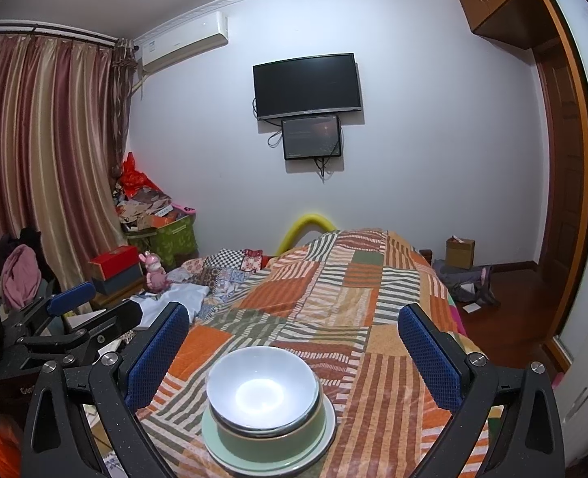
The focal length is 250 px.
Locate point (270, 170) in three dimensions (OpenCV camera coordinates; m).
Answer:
(-0.173, -0.506, 1.796)

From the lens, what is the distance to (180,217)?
6.196 ft

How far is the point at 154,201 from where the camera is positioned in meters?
1.933

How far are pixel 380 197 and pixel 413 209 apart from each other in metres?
0.274

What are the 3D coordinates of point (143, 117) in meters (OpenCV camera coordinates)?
(-1.412, -1.144, 1.842)

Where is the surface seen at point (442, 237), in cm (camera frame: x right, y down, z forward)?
(114.2, -1.2, 168.8)

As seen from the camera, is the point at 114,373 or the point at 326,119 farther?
the point at 326,119

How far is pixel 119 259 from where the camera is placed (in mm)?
1066

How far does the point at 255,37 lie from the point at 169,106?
943mm

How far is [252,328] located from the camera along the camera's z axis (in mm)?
581

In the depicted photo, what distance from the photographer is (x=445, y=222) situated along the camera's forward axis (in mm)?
1651

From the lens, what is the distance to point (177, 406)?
0.334m

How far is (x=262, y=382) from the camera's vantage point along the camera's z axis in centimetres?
33.6

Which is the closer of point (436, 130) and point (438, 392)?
point (438, 392)

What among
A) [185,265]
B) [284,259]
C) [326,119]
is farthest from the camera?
[326,119]

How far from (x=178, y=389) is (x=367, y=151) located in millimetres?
1692

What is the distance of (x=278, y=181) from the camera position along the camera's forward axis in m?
1.813

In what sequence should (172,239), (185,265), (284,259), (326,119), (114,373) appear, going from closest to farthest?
1. (114,373)
2. (284,259)
3. (185,265)
4. (326,119)
5. (172,239)

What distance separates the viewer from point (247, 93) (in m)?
1.640

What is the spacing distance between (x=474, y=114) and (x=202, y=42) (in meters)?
2.197

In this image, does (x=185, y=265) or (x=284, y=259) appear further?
(x=185, y=265)

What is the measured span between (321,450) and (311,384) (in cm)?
9.6

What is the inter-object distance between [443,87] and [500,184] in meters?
0.874
